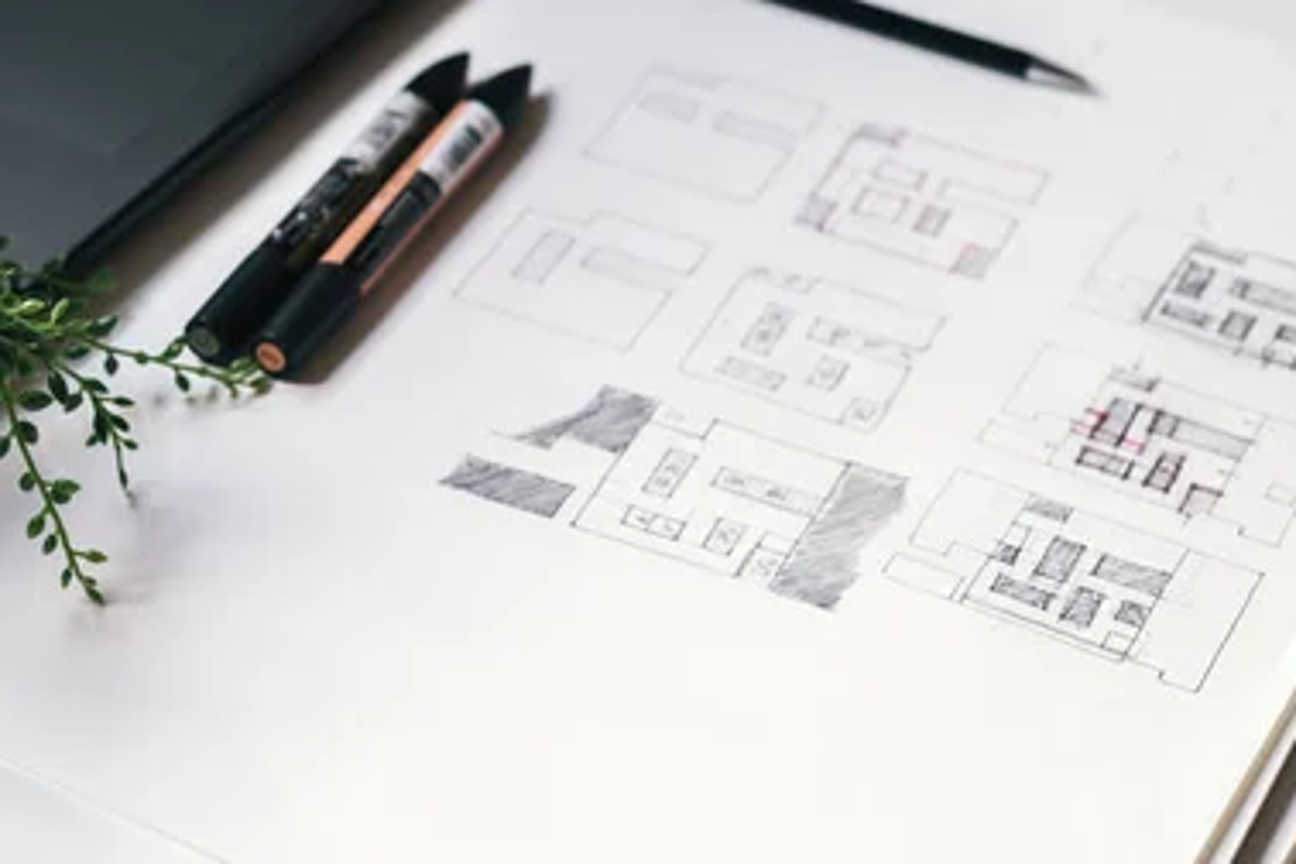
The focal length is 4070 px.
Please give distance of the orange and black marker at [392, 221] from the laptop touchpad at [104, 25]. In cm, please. 11.3 cm
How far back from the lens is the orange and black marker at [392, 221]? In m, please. 1.056 m
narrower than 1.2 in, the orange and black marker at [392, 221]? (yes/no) Yes
